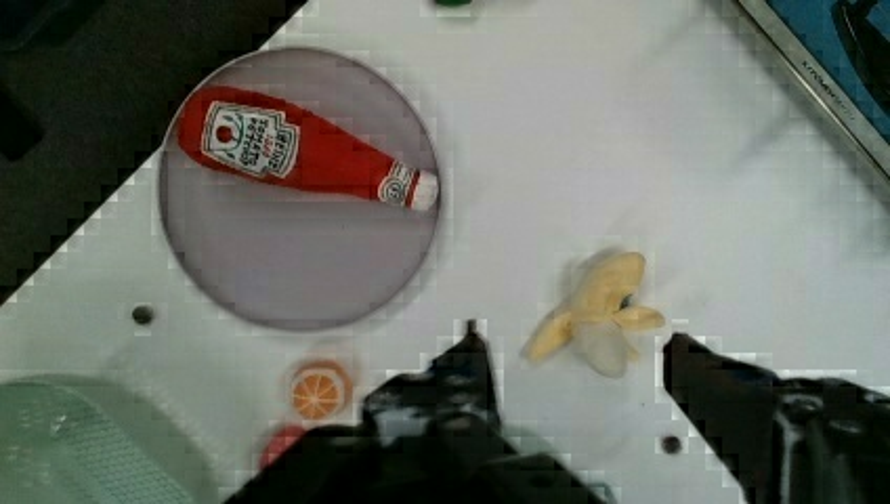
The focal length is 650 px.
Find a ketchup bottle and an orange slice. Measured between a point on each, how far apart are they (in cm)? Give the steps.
Ketchup bottle: pixel (299, 158), depth ≈ 54.0 cm
Orange slice: pixel (320, 389), depth ≈ 58.8 cm
Gap in the image plane ≈ 20.3 cm
Depth gap = 58.8 - 54.0 = 4.8 cm
Distance = √(gap in the image plane² + depth gap²) = √(20.3² + 4.8²) = 20.9 cm
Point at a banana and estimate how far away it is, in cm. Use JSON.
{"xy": [599, 309], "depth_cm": 58.9}
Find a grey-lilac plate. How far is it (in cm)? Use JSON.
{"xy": [210, 261], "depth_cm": 58.5}
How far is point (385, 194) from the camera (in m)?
0.553
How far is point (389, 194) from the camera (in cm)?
55.4
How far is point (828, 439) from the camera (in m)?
0.111
